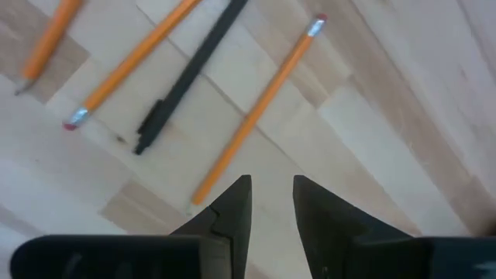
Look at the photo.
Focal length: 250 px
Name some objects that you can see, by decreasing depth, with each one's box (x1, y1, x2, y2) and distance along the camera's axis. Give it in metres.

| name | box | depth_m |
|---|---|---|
| orange pencil | [191, 14, 327, 205] | 0.190 |
| black pen | [134, 0, 247, 155] | 0.178 |
| orange pencil | [64, 0, 201, 130] | 0.169 |
| orange pencil | [16, 0, 83, 95] | 0.156 |

